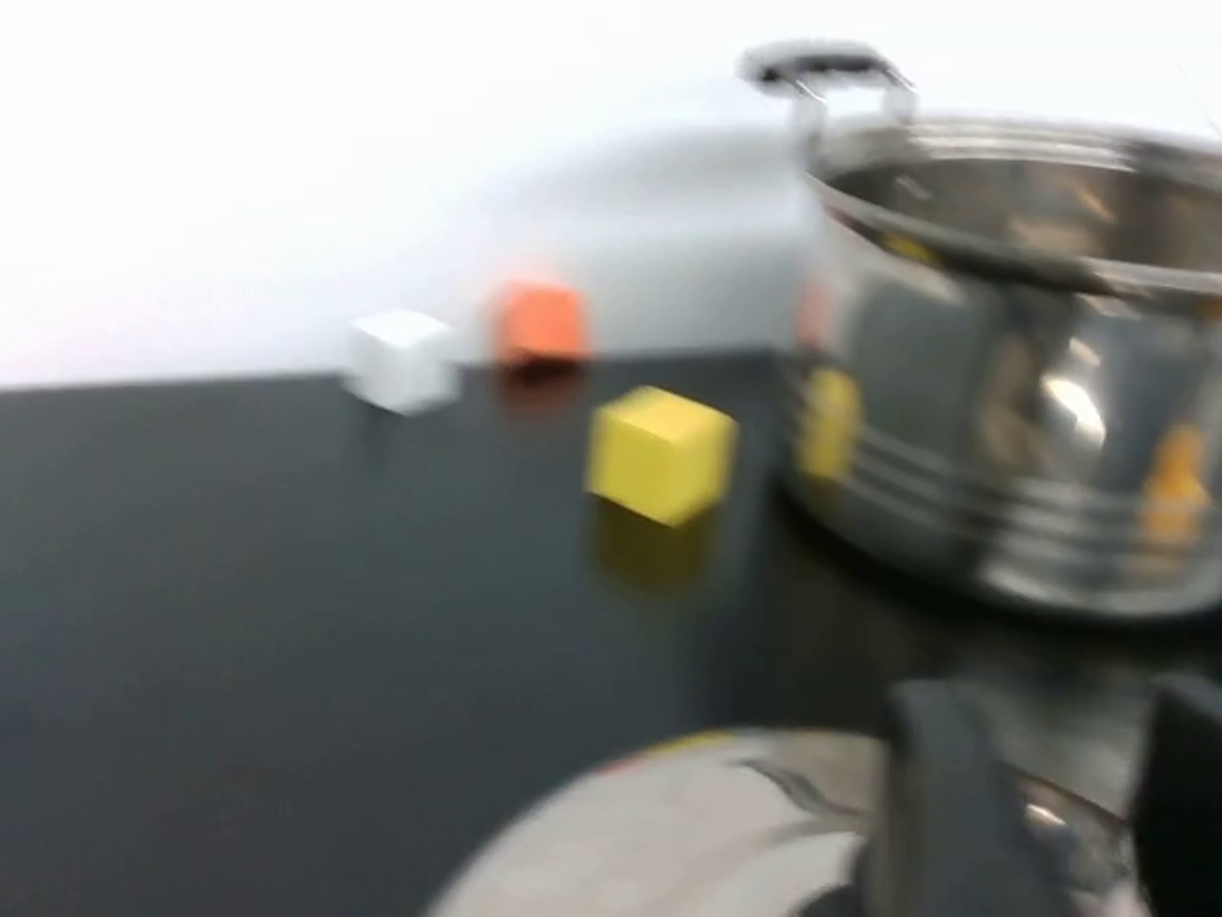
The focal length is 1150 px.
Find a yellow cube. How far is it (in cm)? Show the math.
Location: (663, 447)
Edge pixels: (639, 512), (680, 397)
Apparent span = √((680 − 639)² + (512 − 397)²) = 122 px
True span ≈ 5.0 cm
Distance = focal length × true span / apparent span = 1150 × 5.0 / 122 = 47.1 cm
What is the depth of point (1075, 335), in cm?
35.4
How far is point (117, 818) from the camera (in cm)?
29.2
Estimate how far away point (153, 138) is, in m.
0.500
